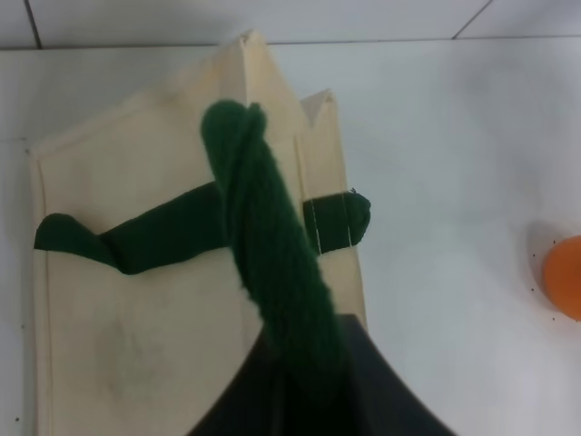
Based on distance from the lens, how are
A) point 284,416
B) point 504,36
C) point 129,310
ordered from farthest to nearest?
point 504,36
point 129,310
point 284,416

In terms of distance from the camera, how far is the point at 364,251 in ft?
1.622

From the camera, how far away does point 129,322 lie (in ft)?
1.338

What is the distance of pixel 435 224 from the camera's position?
20.43 inches

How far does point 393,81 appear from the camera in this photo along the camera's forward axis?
541mm

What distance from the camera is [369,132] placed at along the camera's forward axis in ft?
1.711

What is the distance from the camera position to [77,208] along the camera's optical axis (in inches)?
16.77

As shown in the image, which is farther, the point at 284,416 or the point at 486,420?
the point at 486,420

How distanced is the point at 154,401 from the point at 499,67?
0.462m

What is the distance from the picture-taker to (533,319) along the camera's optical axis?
1.738ft

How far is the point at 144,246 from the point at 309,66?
0.238 meters

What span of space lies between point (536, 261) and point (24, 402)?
1.522 feet

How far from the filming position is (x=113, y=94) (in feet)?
1.527

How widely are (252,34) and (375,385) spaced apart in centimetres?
43.6

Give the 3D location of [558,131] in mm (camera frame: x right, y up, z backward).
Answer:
(276, 95, -583)

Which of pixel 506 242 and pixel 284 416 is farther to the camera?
pixel 506 242

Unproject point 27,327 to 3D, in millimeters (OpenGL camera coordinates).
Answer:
(-199, -79, -413)
